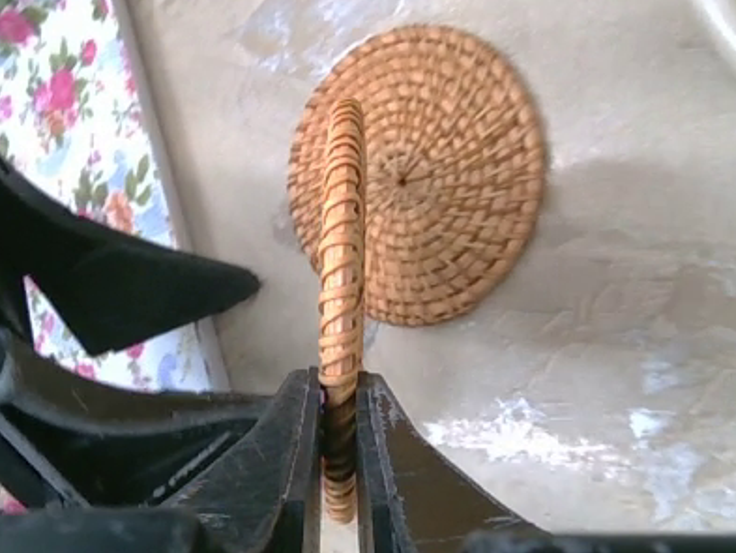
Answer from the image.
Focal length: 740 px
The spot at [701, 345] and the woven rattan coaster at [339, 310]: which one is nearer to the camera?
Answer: woven rattan coaster at [339, 310]
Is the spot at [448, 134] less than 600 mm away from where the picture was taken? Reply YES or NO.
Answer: YES
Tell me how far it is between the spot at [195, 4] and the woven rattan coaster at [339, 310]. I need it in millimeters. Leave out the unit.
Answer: 255
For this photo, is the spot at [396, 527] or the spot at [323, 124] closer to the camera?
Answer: spot at [396, 527]
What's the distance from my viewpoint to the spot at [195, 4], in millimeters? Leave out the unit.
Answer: 337
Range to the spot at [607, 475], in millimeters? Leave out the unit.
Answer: 234
